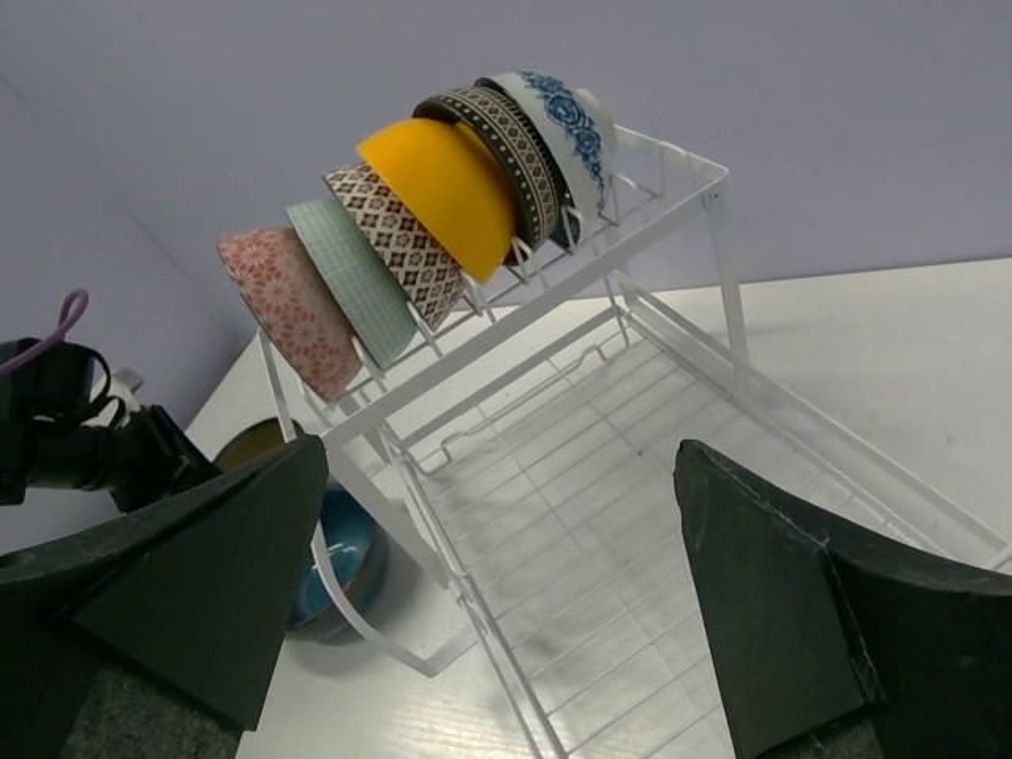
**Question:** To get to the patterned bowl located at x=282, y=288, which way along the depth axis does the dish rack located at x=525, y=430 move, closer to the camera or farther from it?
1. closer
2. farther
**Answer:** 1.

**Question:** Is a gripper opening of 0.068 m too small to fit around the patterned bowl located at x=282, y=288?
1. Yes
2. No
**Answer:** 2.

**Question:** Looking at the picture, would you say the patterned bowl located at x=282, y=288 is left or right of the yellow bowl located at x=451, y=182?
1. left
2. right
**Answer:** 1.

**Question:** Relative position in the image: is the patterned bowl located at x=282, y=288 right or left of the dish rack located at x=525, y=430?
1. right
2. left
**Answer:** 2.

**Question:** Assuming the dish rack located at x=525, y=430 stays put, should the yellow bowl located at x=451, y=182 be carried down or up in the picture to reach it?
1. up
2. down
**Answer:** 2.

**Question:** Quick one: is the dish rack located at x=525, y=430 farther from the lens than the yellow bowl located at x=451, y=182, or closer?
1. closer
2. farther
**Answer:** 2.

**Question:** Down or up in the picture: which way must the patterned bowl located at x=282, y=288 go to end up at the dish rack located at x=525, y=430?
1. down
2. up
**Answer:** 1.

